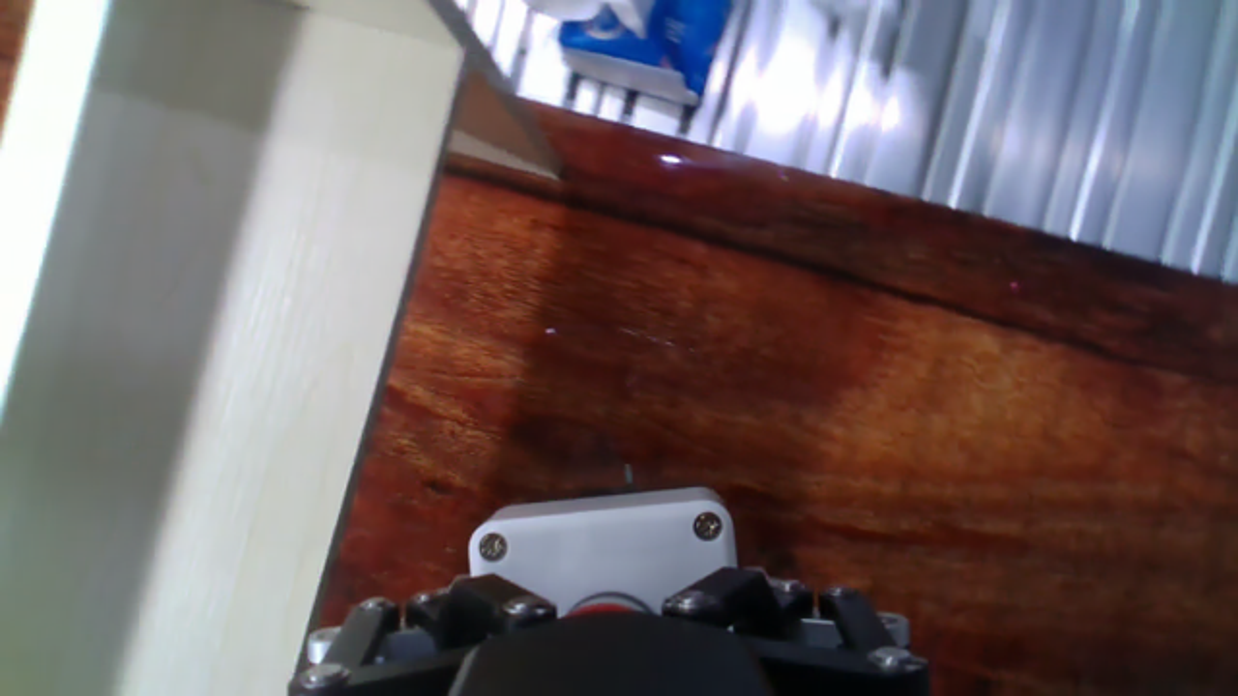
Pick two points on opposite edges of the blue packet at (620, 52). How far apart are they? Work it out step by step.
Physical size ≈ 9.6 cm
Opposite edges: (563, 52), (714, 52)
Apparent size = 714 - 563 = 151 px
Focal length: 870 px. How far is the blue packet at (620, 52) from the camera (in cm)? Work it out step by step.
Distance = focal length · physical size / apparent size = 870 · 9.6 / 151 = 55.3 cm
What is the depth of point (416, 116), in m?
0.33
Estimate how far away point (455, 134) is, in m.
0.51
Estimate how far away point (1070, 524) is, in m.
0.57
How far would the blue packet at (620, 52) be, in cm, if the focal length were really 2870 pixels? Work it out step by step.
Distance = focal length · physical size / apparent size = 2870 · 9.6 / 151 = 182.5 cm
